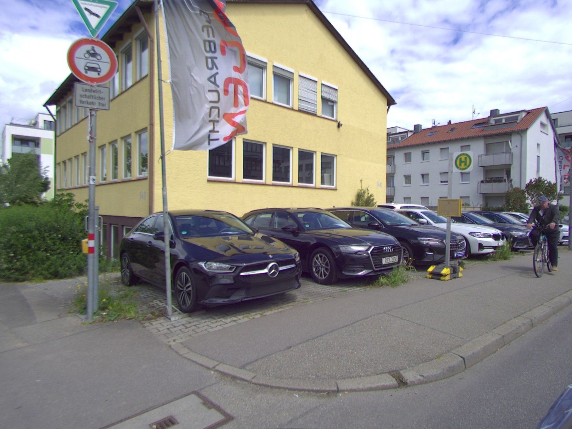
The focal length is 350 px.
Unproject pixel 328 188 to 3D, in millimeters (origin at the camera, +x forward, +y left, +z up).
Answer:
(17531, -2109, 1234)

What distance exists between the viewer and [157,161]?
11.8 m

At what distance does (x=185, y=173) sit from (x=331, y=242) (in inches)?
300

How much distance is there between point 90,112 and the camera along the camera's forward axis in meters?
4.72

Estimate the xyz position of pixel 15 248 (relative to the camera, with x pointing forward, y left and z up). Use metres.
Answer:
(8.00, 5.97, -0.72)

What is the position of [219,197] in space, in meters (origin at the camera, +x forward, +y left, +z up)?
(13.43, 2.49, 0.62)

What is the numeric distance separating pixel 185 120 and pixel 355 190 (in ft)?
48.9

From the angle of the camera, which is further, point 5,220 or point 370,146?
point 370,146

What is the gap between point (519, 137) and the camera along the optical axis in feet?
112

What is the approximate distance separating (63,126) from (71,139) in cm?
272

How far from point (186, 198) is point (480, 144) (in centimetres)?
3482

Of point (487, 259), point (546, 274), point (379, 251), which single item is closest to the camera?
point (379, 251)

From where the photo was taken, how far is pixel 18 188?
3974 cm

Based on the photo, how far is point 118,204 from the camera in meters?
14.4

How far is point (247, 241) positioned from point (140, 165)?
380 inches

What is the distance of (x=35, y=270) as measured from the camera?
8136mm

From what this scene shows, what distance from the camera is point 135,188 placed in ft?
42.8

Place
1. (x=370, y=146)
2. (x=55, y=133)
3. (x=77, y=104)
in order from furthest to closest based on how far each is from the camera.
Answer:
(x=55, y=133)
(x=370, y=146)
(x=77, y=104)

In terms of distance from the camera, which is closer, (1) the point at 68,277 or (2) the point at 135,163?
(1) the point at 68,277

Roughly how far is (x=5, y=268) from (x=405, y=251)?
8.71 metres

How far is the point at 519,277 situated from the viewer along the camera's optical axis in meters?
7.28

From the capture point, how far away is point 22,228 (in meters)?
8.06

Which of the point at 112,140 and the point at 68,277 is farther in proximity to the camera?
the point at 112,140
